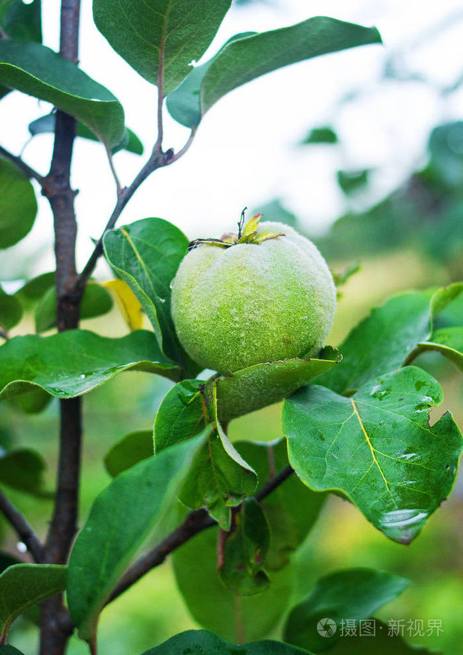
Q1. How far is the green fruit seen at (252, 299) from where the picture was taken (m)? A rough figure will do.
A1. 0.34 meters.

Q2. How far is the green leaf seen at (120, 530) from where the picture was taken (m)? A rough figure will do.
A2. 0.29 meters.

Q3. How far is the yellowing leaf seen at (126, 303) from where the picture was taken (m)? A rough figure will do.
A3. 0.43 meters.

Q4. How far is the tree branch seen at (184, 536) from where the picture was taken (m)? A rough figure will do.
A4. 0.40 meters.

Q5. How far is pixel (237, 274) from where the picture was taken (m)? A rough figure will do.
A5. 0.34 meters.

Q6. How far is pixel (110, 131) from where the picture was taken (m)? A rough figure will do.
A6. 0.38 meters.

